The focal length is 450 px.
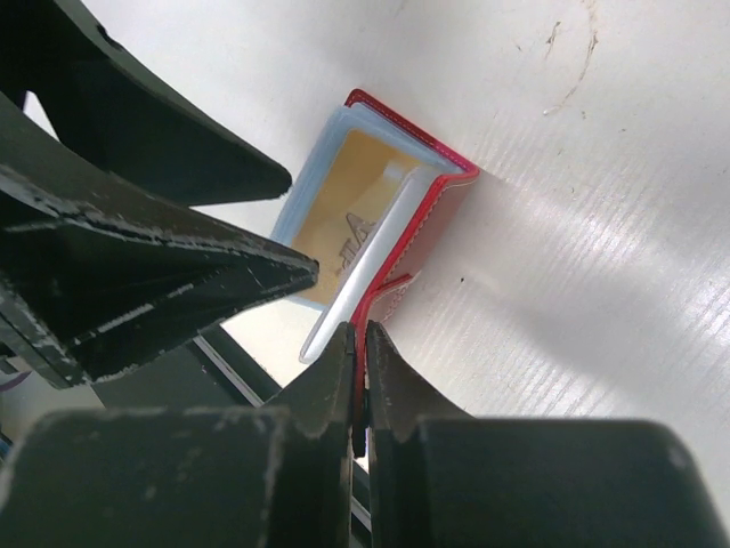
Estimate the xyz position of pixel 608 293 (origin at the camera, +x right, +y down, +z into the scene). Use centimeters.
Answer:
(9.6, 0.6, 17.5)

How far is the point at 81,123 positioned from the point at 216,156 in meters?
0.044

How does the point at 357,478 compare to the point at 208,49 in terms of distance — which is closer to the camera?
the point at 357,478

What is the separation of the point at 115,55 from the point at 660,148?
190 mm

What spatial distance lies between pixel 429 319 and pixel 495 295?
0.036 m

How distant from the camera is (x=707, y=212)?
6.14 inches

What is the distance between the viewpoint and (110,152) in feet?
0.515

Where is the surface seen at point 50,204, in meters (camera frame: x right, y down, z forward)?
(-0.064, -0.015, 0.089)

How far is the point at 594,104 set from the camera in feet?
0.569

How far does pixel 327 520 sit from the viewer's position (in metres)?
0.062

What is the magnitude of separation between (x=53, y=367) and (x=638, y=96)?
0.215 m

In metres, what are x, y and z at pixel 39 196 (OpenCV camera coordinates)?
(-0.064, -0.016, 0.086)

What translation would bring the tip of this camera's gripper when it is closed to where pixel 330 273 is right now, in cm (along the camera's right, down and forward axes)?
(-1.8, -2.1, 8.7)

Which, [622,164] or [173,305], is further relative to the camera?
[622,164]

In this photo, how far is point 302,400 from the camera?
0.272ft

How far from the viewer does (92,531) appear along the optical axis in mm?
29

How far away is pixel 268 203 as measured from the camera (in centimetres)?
27.9

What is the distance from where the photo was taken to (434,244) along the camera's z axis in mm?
210

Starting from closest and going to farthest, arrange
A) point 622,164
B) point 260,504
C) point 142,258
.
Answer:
point 260,504, point 142,258, point 622,164

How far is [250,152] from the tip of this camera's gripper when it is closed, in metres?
0.084

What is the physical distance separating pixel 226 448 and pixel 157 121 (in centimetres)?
15.1

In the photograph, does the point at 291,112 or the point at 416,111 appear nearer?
the point at 416,111

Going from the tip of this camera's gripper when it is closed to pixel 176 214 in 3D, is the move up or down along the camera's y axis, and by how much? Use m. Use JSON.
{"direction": "up", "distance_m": 0.035}

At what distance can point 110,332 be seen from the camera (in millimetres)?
130

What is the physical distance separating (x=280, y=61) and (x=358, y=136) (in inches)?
3.39

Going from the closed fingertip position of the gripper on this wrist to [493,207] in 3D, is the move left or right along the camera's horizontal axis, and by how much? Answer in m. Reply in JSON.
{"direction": "right", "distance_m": 0.058}

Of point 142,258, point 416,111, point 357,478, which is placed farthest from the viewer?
point 357,478
